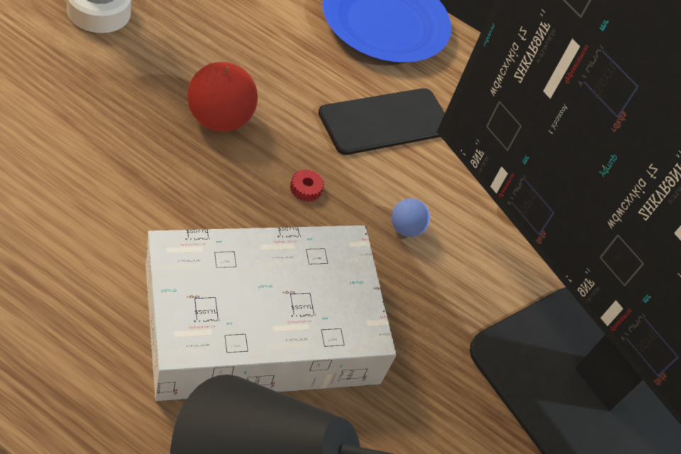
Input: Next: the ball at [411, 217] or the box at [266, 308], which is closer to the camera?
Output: the box
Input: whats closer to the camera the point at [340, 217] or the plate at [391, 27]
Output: the point at [340, 217]
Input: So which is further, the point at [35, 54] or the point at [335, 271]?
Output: the point at [35, 54]
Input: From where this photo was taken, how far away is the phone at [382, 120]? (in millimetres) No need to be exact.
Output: approx. 1110 millimetres
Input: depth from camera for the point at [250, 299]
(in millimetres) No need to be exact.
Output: approx. 862 millimetres
